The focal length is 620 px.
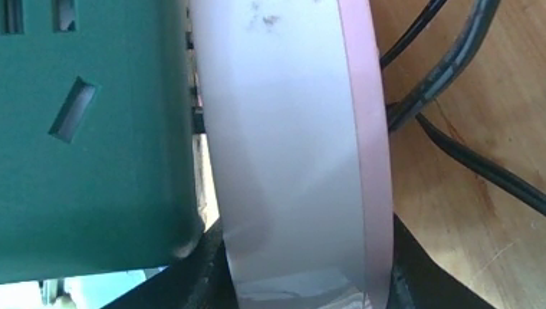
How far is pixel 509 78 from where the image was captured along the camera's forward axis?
0.122m

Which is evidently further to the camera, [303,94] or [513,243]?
[513,243]

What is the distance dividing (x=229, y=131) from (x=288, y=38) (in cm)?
1.7

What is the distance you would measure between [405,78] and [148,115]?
0.276 ft

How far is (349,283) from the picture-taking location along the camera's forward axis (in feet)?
0.349

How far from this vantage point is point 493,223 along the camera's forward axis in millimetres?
134

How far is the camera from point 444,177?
0.146 meters

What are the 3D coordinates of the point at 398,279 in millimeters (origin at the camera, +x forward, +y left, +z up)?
(100, -21, -20)

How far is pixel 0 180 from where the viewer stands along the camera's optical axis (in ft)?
0.268

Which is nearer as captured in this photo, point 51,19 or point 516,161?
point 51,19

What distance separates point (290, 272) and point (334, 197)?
0.053 ft

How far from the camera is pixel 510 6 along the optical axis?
118 millimetres

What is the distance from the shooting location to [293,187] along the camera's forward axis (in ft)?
0.319

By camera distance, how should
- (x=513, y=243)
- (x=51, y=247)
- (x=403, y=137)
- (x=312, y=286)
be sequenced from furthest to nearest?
(x=403, y=137) > (x=513, y=243) > (x=312, y=286) > (x=51, y=247)

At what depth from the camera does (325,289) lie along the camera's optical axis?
0.352 feet

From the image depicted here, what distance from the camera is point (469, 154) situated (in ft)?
0.443

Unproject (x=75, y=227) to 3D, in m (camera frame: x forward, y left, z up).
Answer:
(0.083, 0.025, -0.009)

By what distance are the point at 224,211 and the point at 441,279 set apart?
36mm

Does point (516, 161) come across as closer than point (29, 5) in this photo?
No

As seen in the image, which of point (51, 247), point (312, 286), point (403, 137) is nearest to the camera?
point (51, 247)

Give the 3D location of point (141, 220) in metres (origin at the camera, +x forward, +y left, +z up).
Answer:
(0.085, 0.017, -0.009)
